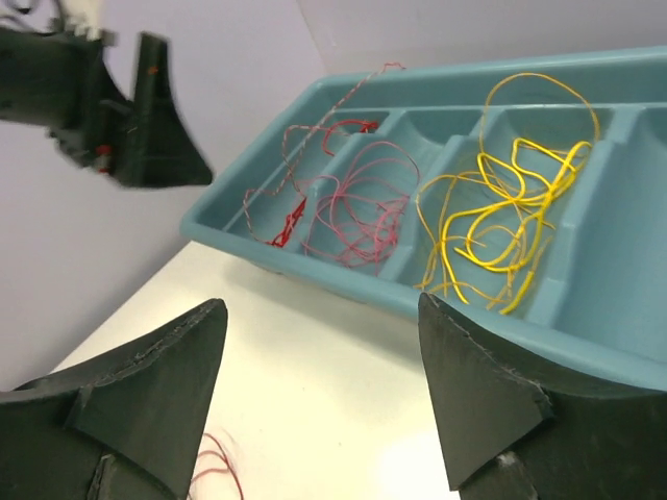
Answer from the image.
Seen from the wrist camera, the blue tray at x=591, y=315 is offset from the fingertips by 17.8 cm right.
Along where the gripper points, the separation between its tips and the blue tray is 6.2 cm.
